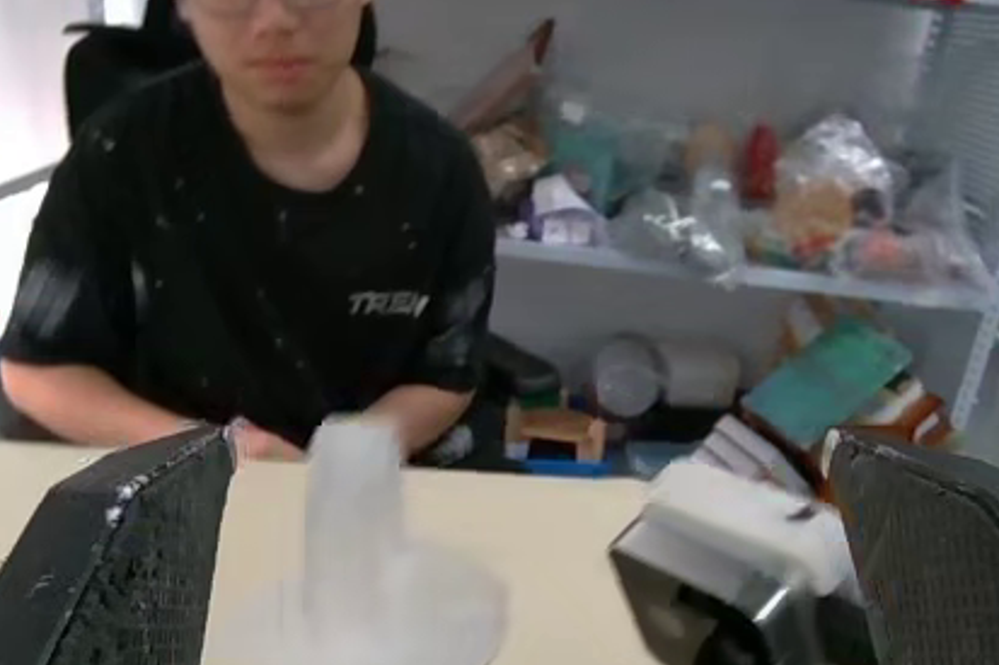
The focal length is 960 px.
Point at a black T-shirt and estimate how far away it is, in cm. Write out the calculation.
Location: (231, 296)
Edges: (51, 188), (490, 298)
Size in the image = sqrt((490 - 51)**2 + (298 - 188)**2) = 453 px
Real size ~ 43.4 cm
Depth = focal length * real size / size in the image = 960 * 43.4 / 453 = 92.0 cm
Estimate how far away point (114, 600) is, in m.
0.071
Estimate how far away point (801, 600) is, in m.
0.178
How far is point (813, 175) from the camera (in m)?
1.582
